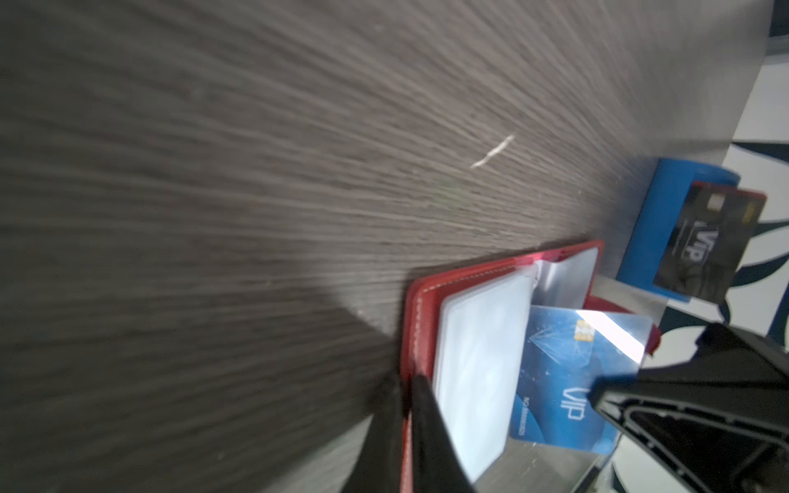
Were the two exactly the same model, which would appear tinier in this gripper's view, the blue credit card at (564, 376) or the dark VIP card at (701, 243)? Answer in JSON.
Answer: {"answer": "the dark VIP card"}
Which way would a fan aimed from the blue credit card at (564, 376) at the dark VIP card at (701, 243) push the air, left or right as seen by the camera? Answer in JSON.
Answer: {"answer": "right"}
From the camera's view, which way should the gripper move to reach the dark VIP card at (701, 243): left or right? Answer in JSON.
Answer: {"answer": "right"}
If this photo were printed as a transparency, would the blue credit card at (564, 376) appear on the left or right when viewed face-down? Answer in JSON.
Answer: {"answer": "left"}
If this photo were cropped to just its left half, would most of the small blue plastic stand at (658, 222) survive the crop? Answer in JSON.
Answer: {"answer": "no"}
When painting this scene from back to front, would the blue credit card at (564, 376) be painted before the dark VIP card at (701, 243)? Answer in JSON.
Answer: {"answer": "no"}
